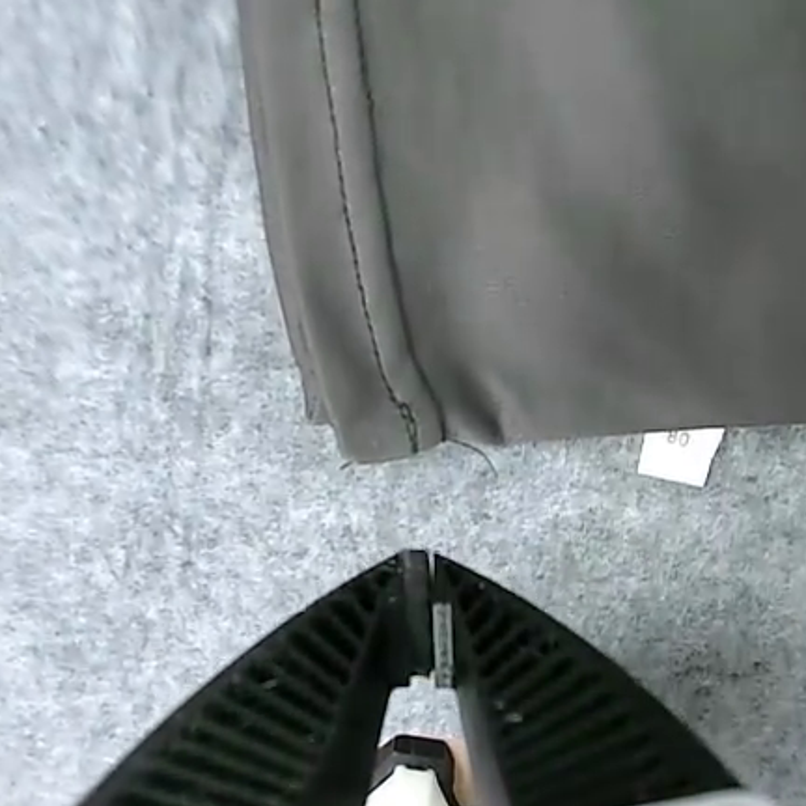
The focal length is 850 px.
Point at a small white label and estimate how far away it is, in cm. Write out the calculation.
Position in the image: (681, 454)
Edges: (640, 457), (715, 457)
Size in pixels = 715 - 640 = 75 px
True size ~ 1.6 cm
Depth = focal length * true size / size in pixels = 850 * 1.6 / 75 = 18.1 cm
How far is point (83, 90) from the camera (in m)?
0.16
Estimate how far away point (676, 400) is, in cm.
18.0
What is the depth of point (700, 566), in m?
0.20
